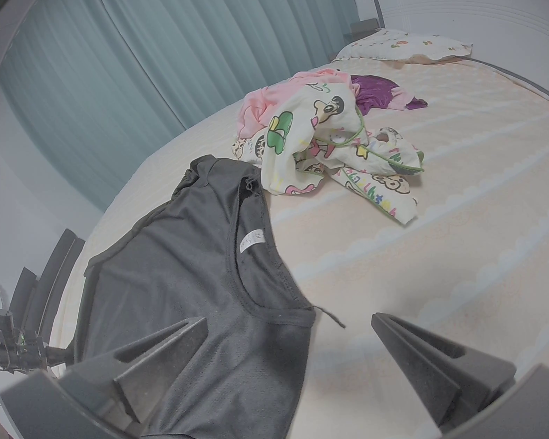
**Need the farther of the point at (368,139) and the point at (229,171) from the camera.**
the point at (229,171)

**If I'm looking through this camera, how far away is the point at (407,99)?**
274 mm

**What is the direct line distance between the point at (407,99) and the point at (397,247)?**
347 mm

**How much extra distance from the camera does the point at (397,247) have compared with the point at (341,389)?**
48 mm

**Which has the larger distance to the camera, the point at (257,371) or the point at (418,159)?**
the point at (418,159)

